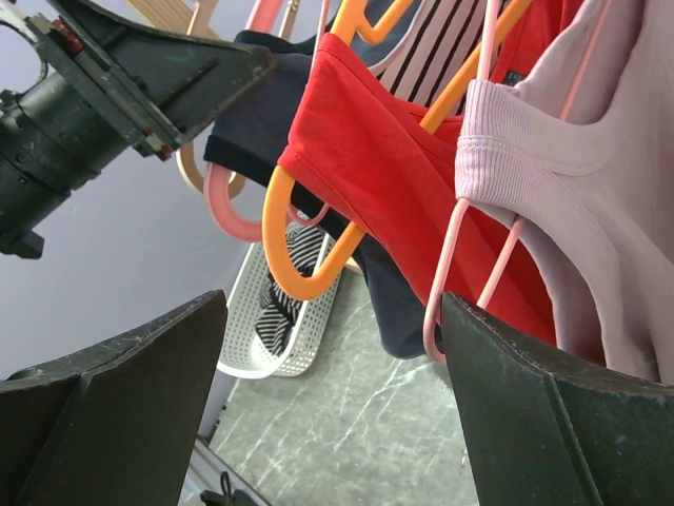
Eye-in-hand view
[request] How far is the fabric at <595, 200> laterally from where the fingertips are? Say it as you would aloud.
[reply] right: thirteen centimetres
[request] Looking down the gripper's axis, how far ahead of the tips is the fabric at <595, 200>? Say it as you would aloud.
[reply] six centimetres
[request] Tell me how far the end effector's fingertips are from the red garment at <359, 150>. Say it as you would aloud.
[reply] ten centimetres
